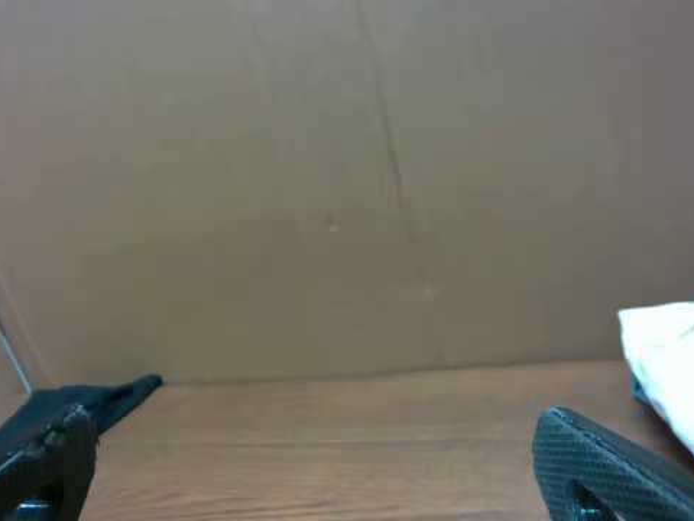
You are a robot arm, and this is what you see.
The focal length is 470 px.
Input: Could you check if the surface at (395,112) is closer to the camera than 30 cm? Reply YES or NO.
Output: NO
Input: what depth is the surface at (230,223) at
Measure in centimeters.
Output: Approximately 66.9 cm
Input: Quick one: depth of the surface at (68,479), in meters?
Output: Approximately 0.083 m
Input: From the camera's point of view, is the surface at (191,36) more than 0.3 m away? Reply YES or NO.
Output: YES
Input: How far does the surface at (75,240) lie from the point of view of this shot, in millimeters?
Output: Approximately 770 mm
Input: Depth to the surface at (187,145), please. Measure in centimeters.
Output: Approximately 63.9 cm
